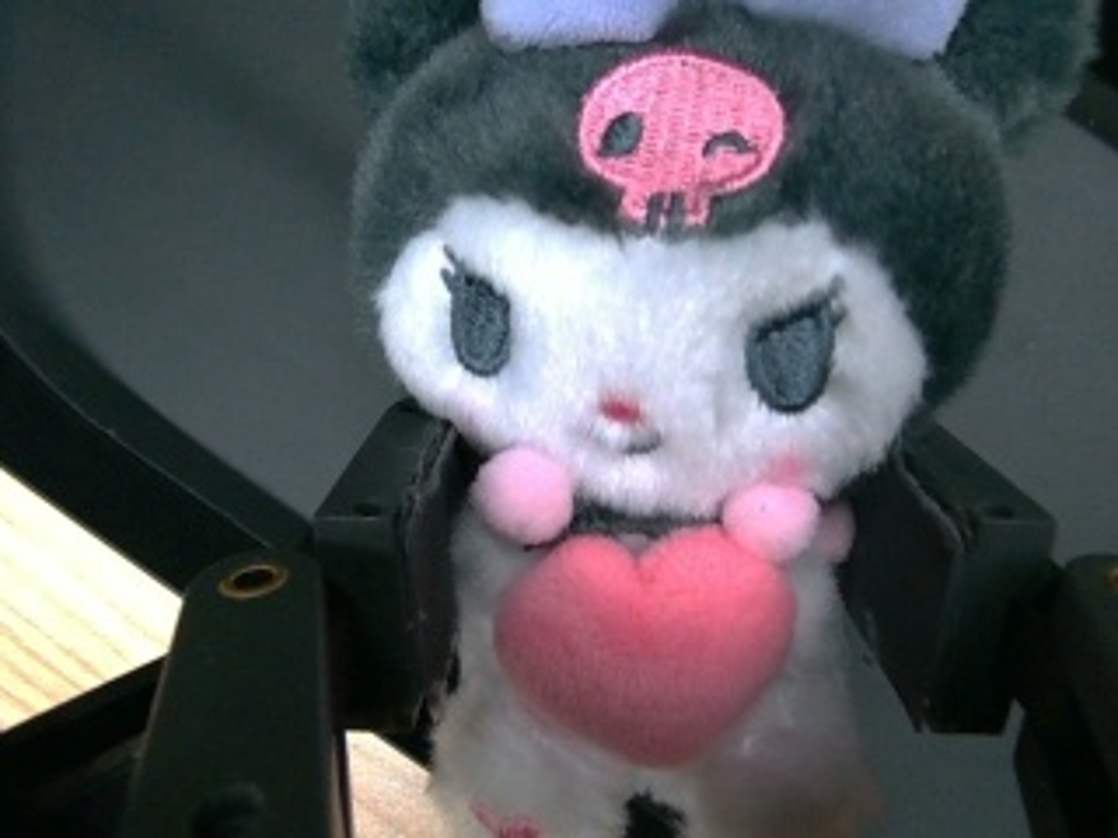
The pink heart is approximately 25 millimeters in width.
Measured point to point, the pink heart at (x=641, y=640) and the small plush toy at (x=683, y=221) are 39 millimeters apart.
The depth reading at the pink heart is 72 millimeters.
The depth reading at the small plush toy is 66 millimeters.
